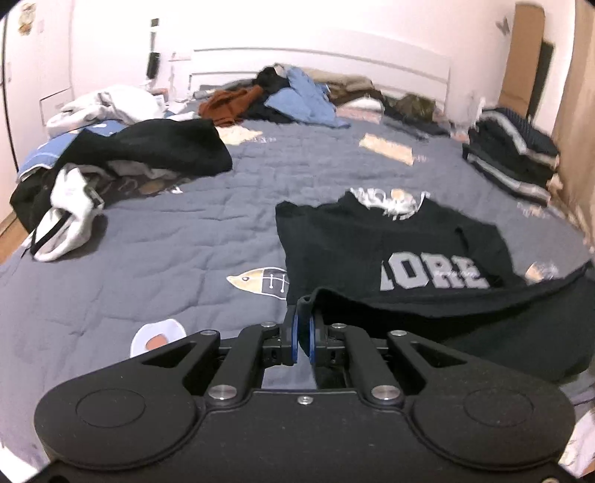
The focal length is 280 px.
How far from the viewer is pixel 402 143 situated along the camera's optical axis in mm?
975

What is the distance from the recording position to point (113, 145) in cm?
39.6

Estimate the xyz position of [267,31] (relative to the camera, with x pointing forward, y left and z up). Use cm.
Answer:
(131.3, 22.5, 130.3)

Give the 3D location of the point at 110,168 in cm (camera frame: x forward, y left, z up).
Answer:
(44.9, 39.4, 15.5)

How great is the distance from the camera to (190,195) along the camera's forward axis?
19.51 inches

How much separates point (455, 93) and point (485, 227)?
5.612 feet

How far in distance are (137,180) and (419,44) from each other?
6.151 feet

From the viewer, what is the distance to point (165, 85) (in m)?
1.50

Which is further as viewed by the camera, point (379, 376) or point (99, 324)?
point (99, 324)

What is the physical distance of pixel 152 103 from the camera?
88.0 cm

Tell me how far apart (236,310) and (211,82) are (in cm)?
167.7

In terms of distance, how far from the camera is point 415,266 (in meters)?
0.40

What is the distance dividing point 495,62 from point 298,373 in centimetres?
242.4

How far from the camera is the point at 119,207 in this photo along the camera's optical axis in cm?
44.6

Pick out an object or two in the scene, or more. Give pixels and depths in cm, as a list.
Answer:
- grey quilted bed (179, 238): 40.0 cm
- black T-shirt (357, 242): 42.7 cm
- headboard (297, 57): 142.1 cm

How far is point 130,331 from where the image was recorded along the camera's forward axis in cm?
26.3

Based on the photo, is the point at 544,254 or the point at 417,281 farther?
the point at 544,254

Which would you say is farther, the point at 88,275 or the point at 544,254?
the point at 544,254
